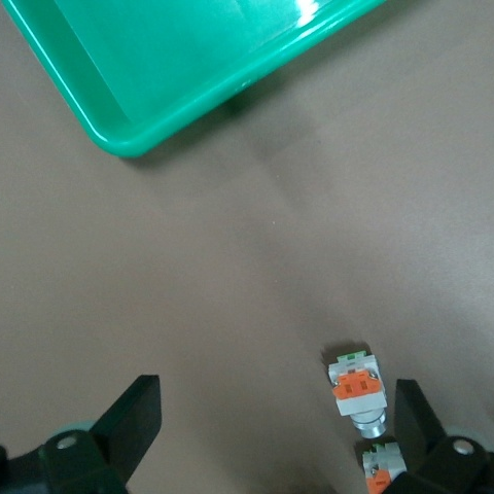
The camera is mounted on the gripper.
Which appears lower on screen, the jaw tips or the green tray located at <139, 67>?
the jaw tips
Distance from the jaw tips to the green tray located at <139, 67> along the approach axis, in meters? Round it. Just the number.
0.12
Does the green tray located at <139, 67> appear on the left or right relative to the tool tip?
left
